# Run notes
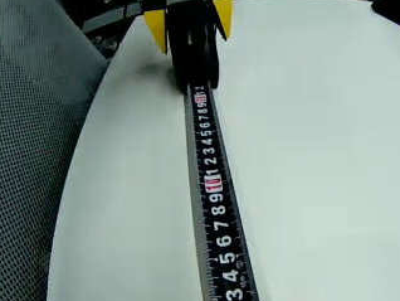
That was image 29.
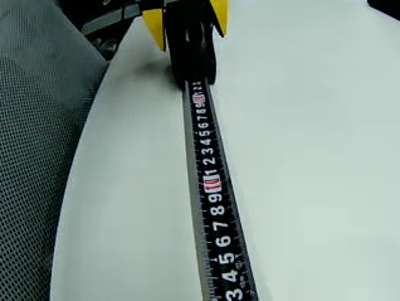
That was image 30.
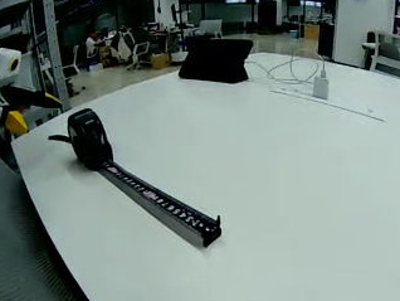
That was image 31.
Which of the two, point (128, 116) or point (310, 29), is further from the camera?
point (310, 29)
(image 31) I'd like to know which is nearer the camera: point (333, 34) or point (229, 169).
point (229, 169)
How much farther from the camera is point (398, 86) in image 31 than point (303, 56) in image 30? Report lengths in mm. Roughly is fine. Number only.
464
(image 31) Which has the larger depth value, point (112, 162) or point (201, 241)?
point (112, 162)
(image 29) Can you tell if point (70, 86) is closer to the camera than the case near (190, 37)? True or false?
False
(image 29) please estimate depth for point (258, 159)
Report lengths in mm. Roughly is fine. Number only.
190
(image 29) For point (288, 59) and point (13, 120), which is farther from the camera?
point (288, 59)
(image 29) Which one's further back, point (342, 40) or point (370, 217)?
point (342, 40)
